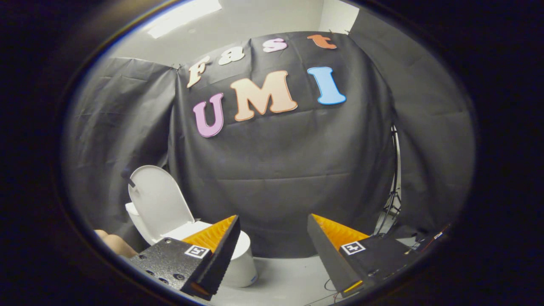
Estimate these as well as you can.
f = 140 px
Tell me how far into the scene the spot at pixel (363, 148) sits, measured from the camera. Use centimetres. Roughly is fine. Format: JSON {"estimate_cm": 58}
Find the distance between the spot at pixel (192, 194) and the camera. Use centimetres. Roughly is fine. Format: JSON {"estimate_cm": 85}
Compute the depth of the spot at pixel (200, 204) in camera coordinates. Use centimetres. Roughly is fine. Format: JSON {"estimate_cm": 84}
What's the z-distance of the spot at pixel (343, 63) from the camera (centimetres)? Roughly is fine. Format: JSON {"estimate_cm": 56}
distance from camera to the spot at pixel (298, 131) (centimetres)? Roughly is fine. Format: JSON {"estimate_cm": 66}
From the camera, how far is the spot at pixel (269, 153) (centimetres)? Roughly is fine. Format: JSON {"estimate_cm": 70}
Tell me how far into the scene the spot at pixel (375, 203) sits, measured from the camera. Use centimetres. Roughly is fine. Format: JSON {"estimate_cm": 60}
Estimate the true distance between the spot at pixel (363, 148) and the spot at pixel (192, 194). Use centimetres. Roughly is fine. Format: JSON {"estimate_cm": 116}
